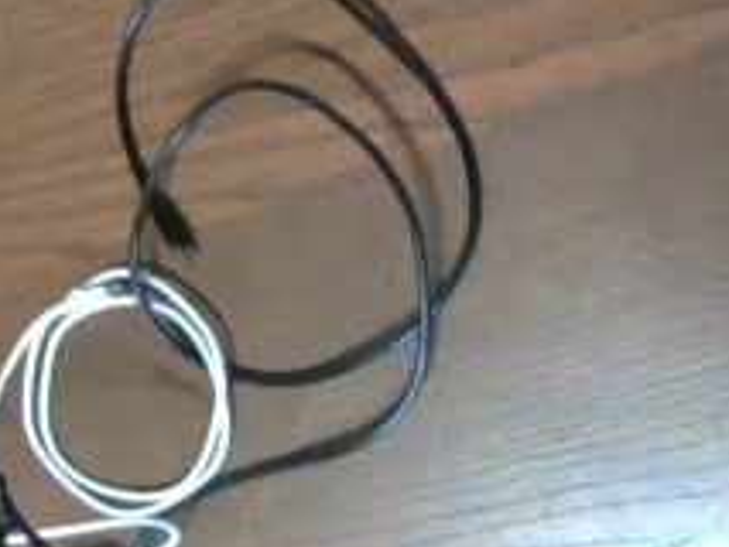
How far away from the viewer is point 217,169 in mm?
500

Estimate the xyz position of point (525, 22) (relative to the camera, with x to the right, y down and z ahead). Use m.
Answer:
(0.067, -0.104, 0.446)

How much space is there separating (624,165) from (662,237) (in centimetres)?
3.3

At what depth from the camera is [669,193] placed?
0.431 metres

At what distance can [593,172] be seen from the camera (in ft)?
1.448

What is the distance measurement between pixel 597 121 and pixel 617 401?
11.4 centimetres

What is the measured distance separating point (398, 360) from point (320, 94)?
0.119 m

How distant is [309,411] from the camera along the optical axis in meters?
0.494

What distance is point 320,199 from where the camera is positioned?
484 millimetres

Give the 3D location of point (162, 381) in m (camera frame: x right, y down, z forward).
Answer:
(-0.086, 0.046, 0.518)

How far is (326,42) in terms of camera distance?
47.7 centimetres

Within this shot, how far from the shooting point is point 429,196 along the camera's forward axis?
467mm

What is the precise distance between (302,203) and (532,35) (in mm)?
123

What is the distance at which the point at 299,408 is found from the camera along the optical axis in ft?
1.627

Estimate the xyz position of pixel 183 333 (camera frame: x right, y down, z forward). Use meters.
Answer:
(-0.076, 0.025, 0.508)

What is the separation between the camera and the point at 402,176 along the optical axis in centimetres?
47.0
